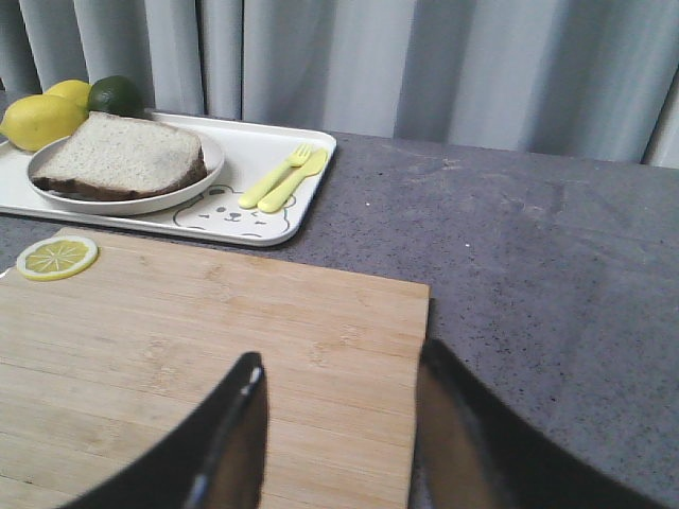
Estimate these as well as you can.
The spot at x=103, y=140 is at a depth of 52.9cm.
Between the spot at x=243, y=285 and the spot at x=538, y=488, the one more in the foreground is the spot at x=538, y=488.
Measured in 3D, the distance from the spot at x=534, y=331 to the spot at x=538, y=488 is 36.6cm.
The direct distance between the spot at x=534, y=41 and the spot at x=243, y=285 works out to 47.4cm.
